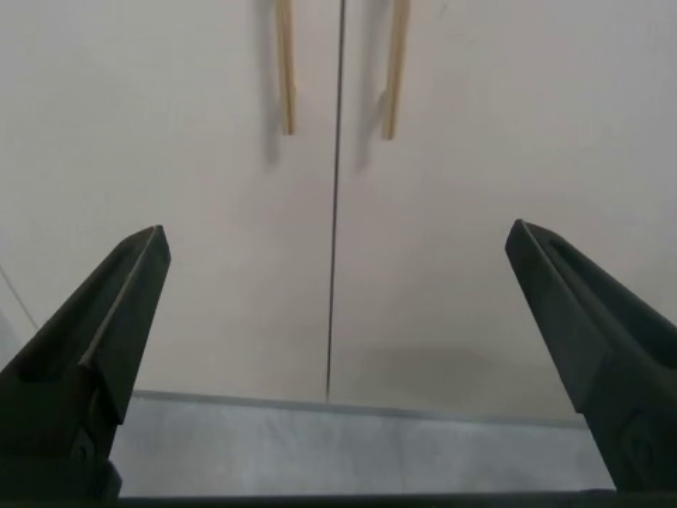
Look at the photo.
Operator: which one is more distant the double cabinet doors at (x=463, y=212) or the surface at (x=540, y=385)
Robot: the surface at (x=540, y=385)
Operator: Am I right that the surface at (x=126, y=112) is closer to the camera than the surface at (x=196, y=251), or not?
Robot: yep
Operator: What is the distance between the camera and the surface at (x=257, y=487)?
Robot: about 28.5 in
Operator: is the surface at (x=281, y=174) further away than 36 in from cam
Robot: nope
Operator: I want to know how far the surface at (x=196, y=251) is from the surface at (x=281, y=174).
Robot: about 5.6 in
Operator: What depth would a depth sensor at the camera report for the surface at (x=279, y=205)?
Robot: about 17.5 in
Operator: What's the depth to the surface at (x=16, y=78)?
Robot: about 14.1 in
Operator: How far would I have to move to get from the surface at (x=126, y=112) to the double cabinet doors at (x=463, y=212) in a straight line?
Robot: about 12.4 in
